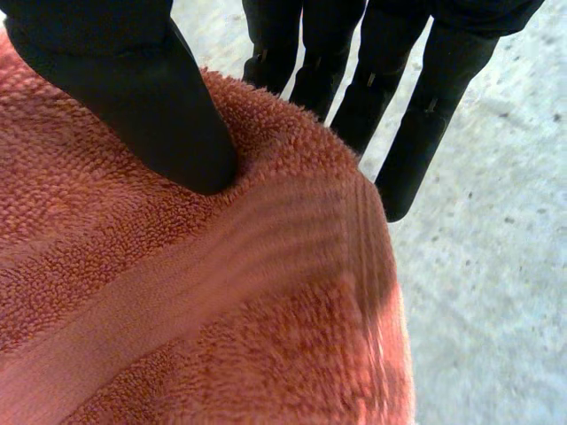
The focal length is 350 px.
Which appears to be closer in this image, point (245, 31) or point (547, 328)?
point (547, 328)

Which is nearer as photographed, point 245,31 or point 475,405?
point 475,405

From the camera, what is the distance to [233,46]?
595mm

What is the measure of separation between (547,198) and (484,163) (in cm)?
9.0

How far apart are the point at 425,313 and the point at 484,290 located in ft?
0.27

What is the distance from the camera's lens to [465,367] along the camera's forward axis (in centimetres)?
45.6

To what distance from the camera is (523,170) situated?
1.543ft

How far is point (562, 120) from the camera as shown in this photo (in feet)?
1.54

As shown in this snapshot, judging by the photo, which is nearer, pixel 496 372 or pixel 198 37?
pixel 496 372

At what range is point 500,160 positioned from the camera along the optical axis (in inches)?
18.87

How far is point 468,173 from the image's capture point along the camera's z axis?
0.49 m

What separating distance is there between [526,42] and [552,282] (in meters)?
0.34

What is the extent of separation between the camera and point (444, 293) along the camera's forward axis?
474 millimetres

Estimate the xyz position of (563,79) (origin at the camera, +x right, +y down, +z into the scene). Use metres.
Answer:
(0.389, -0.180, 0.476)

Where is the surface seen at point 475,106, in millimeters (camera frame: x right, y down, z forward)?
(280, -148, 498)

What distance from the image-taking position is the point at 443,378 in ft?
1.51

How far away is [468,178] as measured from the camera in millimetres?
486

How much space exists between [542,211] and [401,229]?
18.1 centimetres

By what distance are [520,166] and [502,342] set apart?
235 millimetres

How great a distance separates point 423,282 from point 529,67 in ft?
1.11

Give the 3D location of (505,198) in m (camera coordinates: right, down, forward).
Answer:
(0.306, -0.015, 0.471)
